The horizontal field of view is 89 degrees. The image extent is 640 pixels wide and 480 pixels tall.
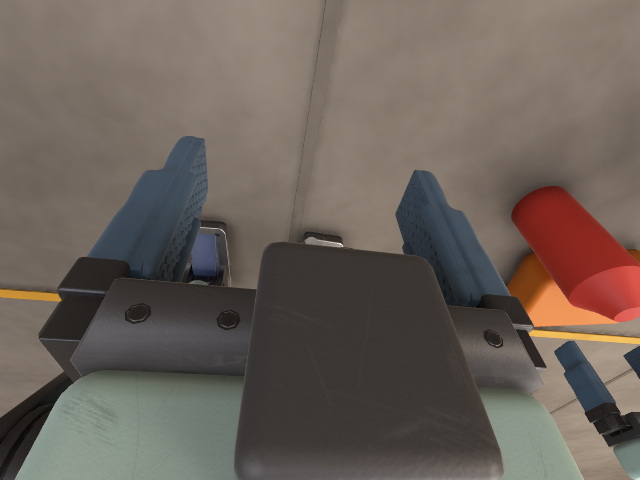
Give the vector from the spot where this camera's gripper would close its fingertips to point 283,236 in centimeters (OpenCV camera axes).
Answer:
(-6.0, 2.3, 41.8)

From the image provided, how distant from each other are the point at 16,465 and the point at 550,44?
60.0 cm

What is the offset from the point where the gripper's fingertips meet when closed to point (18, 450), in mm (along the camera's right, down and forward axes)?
(-173, 153, 36)

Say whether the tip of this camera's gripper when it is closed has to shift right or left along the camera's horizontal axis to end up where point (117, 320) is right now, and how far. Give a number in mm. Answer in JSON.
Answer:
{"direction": "left", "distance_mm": 35}

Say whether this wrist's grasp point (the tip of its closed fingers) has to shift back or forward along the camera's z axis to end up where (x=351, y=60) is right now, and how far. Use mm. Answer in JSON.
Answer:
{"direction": "forward", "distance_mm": 227}

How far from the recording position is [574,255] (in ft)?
1.412

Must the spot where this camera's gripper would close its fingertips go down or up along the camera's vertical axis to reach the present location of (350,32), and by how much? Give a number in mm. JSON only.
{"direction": "up", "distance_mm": 203}

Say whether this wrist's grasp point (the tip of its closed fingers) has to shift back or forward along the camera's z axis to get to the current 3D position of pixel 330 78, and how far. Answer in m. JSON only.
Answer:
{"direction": "forward", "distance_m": 0.240}

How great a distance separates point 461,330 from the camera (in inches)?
3.01

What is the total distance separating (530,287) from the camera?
1.980 ft

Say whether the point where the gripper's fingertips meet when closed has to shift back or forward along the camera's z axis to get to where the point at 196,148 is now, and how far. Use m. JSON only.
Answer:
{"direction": "back", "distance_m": 0.024}

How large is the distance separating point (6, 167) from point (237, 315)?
599 millimetres

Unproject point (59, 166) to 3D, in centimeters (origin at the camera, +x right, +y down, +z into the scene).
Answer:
(-37.5, -10.6, 46.6)

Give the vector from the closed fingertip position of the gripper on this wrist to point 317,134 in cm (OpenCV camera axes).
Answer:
(0.1, -11.5, 28.6)

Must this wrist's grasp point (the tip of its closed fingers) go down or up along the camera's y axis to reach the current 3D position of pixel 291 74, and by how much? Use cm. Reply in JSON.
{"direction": "up", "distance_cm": 17.1}

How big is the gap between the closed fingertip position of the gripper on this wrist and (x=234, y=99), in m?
0.311

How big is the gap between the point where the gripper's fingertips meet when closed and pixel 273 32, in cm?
29.1

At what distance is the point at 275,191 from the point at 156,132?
0.180 metres

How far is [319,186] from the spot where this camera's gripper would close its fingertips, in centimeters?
35.2

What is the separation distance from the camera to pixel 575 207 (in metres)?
0.475
